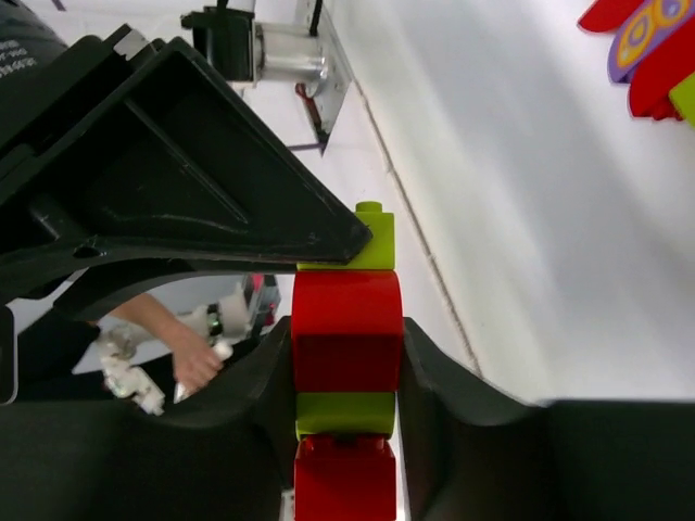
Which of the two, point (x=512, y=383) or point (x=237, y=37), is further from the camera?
point (x=237, y=37)
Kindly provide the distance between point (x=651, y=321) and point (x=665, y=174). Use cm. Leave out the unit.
7.4
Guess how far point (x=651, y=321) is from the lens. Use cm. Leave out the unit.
21.7
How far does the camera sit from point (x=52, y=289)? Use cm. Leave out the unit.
16.3
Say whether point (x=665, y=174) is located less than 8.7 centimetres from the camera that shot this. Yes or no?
No.
